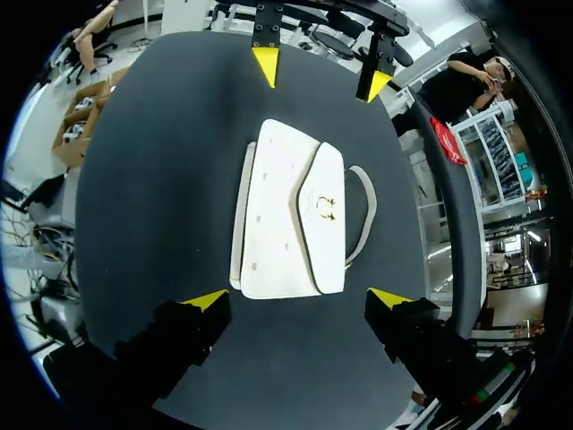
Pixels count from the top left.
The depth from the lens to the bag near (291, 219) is 8 inches.
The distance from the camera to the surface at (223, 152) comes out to 9 inches.
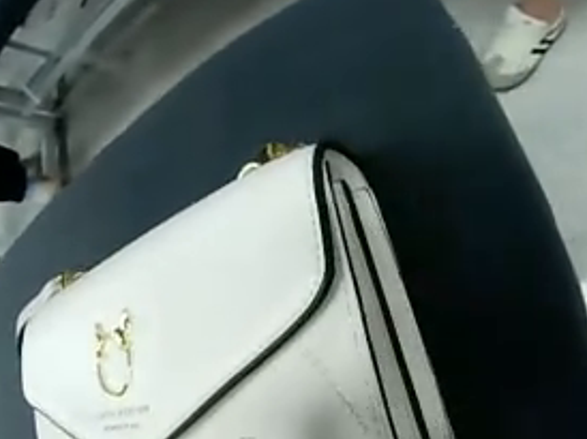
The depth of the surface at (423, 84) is 7 inches.
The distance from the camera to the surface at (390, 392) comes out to 4 inches.
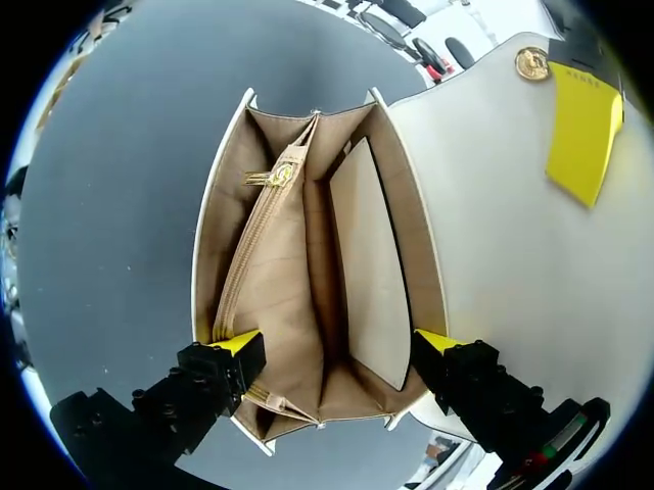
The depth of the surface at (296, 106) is 8 inches.
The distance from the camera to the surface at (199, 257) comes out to 3 inches.
